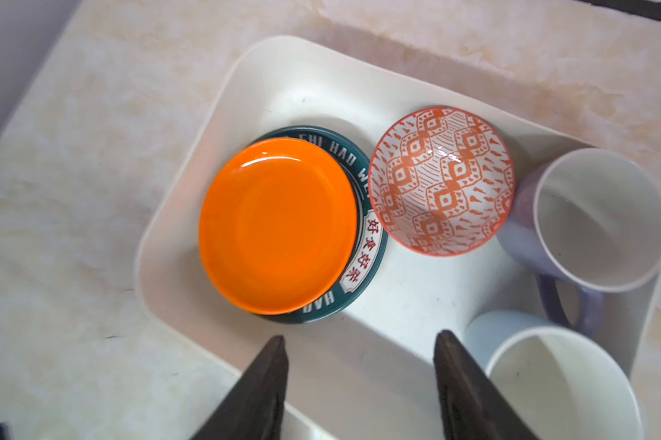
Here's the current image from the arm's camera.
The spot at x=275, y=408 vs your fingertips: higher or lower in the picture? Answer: lower
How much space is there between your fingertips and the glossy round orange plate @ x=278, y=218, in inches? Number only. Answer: 8.0
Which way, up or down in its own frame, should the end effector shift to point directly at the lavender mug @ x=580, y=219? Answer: down
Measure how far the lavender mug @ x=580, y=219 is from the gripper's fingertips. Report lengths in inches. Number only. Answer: 10.4
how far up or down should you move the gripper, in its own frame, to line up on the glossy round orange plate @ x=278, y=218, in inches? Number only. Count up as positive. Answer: -2.6
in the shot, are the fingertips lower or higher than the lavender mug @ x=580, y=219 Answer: lower
